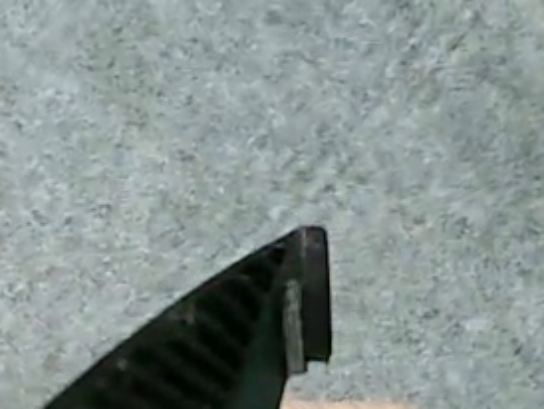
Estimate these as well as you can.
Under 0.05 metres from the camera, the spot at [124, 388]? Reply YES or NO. NO
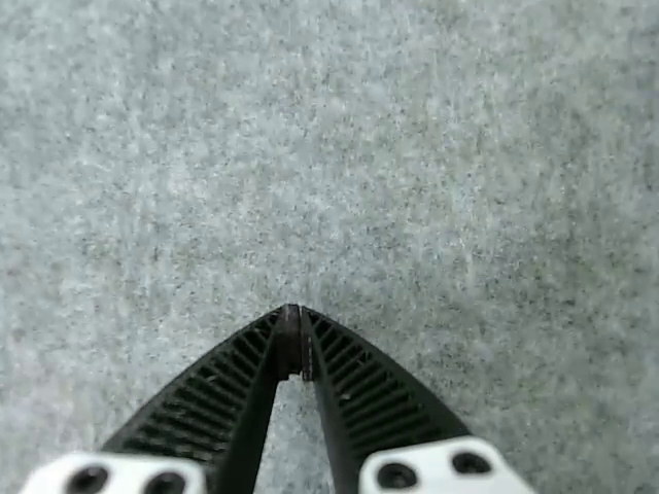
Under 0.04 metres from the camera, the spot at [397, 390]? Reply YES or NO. NO
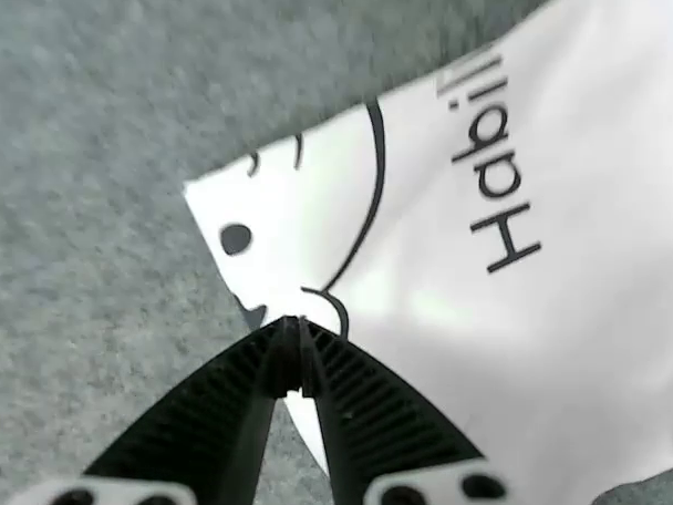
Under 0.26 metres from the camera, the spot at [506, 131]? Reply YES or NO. YES
